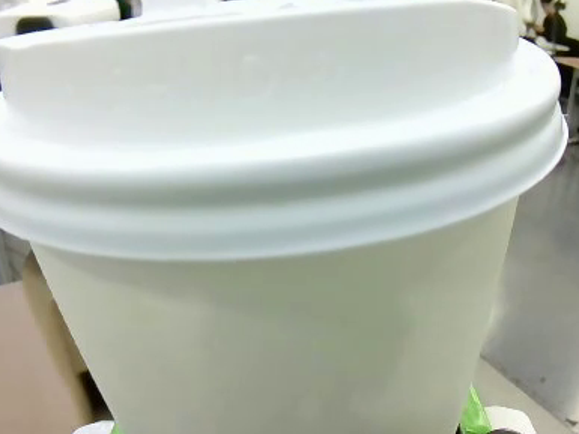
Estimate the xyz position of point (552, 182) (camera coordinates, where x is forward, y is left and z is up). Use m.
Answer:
(4.014, -2.091, 0.285)

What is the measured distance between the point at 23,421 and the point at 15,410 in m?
0.024

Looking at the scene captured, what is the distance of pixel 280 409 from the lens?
0.231 feet

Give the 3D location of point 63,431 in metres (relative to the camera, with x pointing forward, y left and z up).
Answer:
(0.612, 0.284, -0.269)

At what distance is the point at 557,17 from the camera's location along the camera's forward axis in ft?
16.841

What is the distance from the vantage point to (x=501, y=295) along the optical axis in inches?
103.56

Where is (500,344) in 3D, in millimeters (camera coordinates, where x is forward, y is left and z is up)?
(2278, -940, -566)

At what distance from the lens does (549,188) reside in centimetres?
389.7

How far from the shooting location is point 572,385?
6.598 ft

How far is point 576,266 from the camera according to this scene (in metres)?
2.867

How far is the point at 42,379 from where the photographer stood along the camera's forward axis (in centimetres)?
69.4

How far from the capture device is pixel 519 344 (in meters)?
2.267

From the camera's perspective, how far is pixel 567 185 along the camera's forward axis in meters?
3.977
